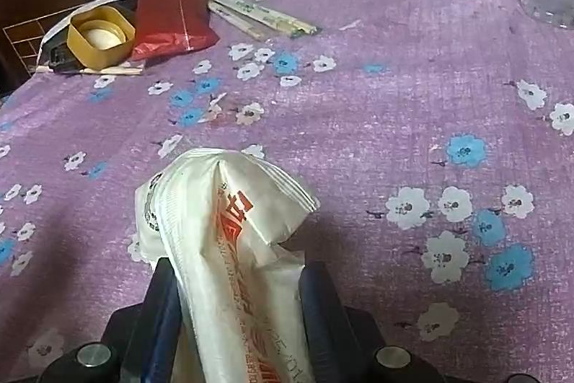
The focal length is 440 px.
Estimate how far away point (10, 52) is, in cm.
117.0
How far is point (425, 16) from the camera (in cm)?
34.9
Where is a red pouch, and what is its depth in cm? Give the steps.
Location: (171, 24)
Opposite edges: (135, 22), (208, 12)
Apparent size = √((208 - 135)² + (22 - 12)²) = 74 px
Actual size ≈ 8.0 cm
Distance = focal length × actual size / apparent size = 440 × 8.0 / 74 = 47.6 cm
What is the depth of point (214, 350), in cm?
9.3
